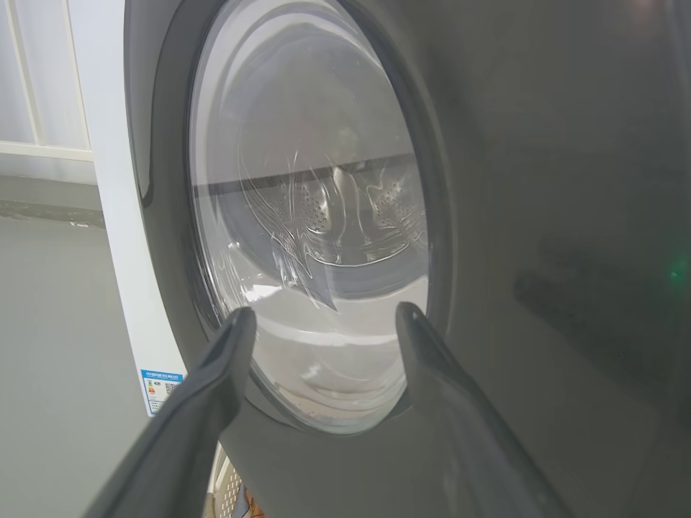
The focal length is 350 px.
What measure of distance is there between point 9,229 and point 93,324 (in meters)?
0.607

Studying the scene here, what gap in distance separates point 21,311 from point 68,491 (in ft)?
1.609

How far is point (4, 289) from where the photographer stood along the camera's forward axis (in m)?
0.814

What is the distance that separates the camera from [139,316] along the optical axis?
0.478 meters

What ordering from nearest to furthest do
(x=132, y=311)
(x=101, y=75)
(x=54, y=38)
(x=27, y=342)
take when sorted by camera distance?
(x=101, y=75), (x=132, y=311), (x=27, y=342), (x=54, y=38)

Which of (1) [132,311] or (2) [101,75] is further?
(1) [132,311]

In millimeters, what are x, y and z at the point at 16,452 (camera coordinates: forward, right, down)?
(509, -492, 292)

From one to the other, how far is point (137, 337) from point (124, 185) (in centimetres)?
22.1

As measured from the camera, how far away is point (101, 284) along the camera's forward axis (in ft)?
2.902

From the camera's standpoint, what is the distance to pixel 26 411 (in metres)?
0.567

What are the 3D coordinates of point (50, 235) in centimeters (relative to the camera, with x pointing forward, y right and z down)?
(105.2, -89.9, -7.1)

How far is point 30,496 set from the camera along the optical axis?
0.463m

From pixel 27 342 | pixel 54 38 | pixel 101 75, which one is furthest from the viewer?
pixel 54 38

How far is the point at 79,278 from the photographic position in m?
0.895

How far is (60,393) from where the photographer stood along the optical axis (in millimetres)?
605

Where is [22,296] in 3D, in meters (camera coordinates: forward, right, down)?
(0.802, -0.755, 0.089)

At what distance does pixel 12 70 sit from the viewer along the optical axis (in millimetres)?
957

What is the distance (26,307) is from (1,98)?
2.307 feet

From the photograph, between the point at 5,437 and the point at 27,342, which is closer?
the point at 5,437

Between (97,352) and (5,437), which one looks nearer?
(5,437)

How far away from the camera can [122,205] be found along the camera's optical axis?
1.334 feet

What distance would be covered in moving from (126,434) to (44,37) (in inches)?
42.83

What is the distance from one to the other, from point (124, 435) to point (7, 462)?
0.158 meters
